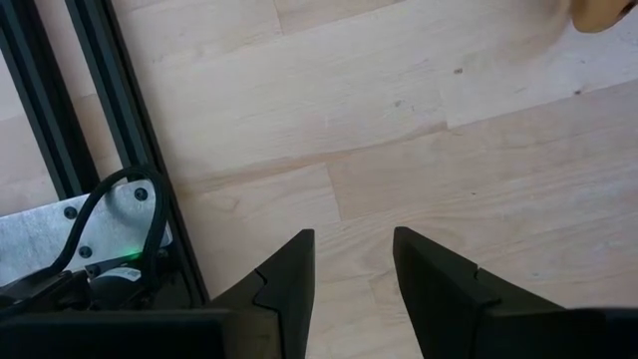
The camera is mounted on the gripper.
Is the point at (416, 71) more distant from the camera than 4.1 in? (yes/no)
Yes

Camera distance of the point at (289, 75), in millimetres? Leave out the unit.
234

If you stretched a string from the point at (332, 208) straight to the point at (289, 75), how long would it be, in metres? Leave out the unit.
0.104

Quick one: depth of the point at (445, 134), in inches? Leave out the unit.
9.2

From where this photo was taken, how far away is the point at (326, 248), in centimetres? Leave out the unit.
25.3

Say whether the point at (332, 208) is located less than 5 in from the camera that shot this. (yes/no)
No

